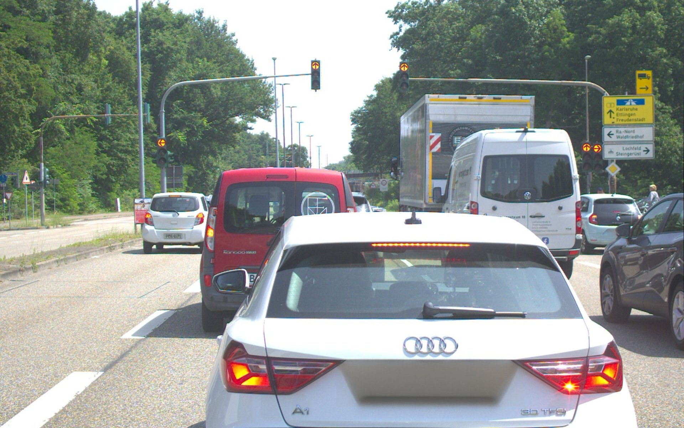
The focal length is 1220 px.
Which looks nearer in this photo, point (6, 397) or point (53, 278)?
point (6, 397)

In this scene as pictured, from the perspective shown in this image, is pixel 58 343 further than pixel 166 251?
No

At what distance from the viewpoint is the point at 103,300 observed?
56.8 feet

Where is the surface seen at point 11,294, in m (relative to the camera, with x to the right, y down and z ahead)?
(-4.81, 1.24, 17.89)

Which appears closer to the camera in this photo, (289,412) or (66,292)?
(289,412)

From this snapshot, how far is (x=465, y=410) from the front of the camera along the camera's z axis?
452 centimetres

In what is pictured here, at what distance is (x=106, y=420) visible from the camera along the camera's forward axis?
8.18 metres

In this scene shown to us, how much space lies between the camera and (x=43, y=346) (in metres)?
12.1

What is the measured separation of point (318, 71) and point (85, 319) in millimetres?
33621

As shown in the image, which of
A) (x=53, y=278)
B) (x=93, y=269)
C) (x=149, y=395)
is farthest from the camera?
(x=93, y=269)

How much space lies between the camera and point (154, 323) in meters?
14.1

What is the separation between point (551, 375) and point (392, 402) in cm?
59

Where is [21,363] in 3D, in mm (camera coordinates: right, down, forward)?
(-2818, 1352, 10811)

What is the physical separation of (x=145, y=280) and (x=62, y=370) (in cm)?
1052

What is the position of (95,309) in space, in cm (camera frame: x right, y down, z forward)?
(-318, 128, 1589)

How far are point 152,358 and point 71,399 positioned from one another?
2.29m

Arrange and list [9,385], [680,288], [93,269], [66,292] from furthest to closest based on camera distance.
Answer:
[93,269], [66,292], [680,288], [9,385]

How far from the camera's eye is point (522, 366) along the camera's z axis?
4464 millimetres

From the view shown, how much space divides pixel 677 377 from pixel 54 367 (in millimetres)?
5341

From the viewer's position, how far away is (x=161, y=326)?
1375 centimetres

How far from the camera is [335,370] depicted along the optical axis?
444 centimetres

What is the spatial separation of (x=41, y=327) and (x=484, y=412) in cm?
996

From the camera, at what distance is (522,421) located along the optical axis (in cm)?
447
